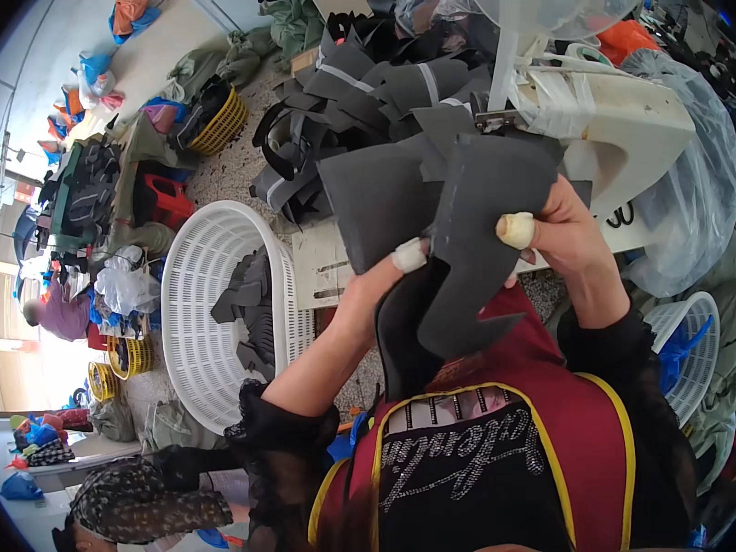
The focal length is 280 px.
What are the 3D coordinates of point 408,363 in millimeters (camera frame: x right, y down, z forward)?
(36, 78, 243)

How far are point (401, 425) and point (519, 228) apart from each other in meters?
0.183

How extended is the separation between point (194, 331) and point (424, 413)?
2.578ft

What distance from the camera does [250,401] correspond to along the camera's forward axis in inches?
11.83

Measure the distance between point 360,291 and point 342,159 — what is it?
0.100m

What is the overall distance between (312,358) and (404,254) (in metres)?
0.136

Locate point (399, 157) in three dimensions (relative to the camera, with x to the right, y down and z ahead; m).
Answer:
(0.024, -0.092, 0.205)

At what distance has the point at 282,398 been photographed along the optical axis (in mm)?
278

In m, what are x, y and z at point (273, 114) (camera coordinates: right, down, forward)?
(-0.183, -0.312, 0.459)

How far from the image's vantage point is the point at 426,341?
0.212 meters

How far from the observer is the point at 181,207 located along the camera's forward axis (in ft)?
5.378

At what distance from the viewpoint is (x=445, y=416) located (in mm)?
212

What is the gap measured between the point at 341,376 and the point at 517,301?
463 mm

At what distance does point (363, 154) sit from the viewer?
0.666 ft

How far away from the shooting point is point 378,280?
206mm

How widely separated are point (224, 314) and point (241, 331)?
0.306 ft

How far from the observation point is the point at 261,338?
0.831 m

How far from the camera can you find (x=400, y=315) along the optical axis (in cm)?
21.5
